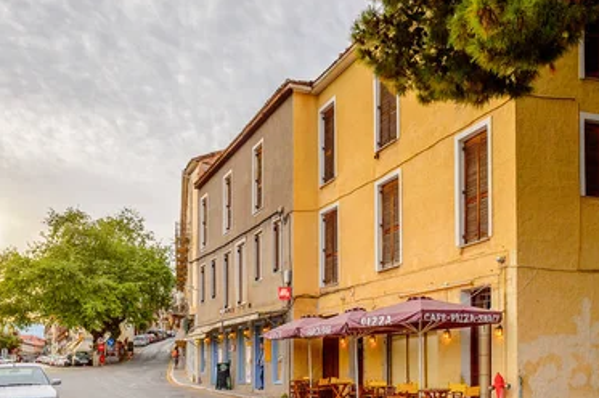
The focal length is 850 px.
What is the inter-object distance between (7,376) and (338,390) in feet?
33.2

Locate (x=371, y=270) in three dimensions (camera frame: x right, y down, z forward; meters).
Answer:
(2.21, 2.19, 25.75)

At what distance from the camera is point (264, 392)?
33.1 m

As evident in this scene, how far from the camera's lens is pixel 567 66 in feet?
61.4

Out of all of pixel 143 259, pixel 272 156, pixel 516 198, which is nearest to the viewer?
pixel 516 198

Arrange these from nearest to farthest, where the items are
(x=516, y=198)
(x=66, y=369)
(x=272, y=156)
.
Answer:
(x=516, y=198), (x=272, y=156), (x=66, y=369)

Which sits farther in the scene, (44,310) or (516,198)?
(44,310)

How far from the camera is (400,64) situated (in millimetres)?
13591

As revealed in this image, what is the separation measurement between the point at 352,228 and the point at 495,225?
9270mm

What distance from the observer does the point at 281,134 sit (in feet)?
108

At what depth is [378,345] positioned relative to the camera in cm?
2482

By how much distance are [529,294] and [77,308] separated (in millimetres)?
56571

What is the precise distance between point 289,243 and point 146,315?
45.3m

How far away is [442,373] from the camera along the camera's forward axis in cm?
2100

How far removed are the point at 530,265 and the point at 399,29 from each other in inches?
271

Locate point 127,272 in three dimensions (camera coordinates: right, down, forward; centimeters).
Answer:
(-1492, 637, 7386)

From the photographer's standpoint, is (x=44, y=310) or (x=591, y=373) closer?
(x=591, y=373)

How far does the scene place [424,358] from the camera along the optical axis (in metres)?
21.9

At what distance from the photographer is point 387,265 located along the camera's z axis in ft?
80.7

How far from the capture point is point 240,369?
125 feet

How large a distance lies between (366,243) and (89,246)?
51053 mm

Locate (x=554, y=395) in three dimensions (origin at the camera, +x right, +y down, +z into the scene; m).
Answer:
(5.44, 4.19, 17.71)
